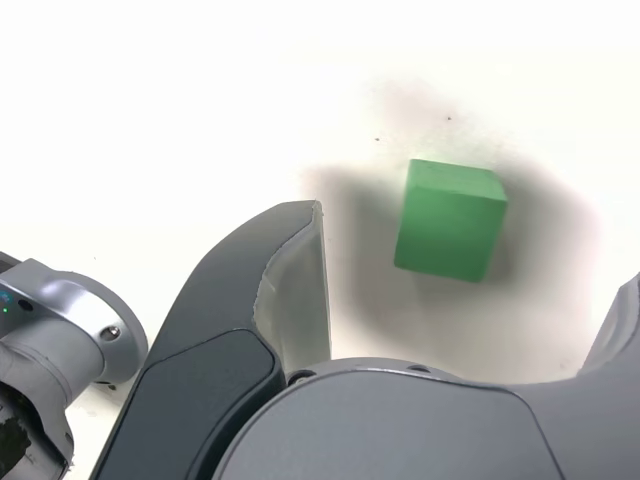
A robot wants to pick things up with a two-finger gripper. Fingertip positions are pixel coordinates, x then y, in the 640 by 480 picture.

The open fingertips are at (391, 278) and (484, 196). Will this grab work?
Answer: No

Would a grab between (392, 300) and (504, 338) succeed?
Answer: No

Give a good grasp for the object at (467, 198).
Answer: [[381, 198], [511, 220]]

